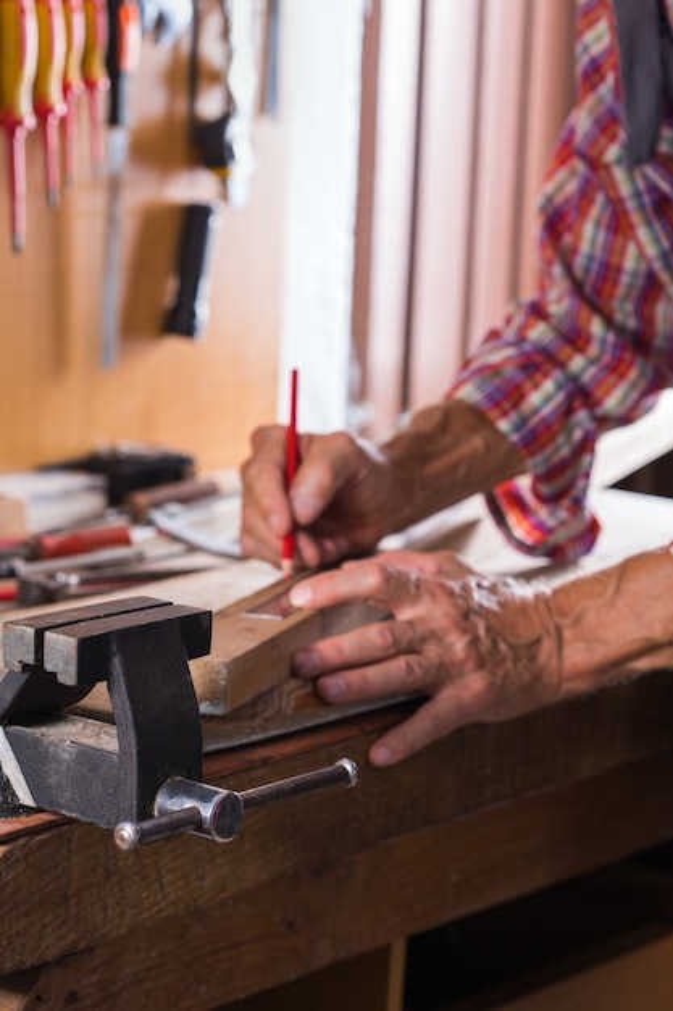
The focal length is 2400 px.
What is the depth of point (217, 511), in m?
2.163
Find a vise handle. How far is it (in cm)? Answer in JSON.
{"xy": [221, 806], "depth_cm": 126.4}
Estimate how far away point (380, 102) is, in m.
3.047
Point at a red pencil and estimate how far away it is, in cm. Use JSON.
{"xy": [291, 474], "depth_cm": 177.2}
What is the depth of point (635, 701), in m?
1.724
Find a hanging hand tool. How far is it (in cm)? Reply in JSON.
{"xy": [192, 273], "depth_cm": 250.8}
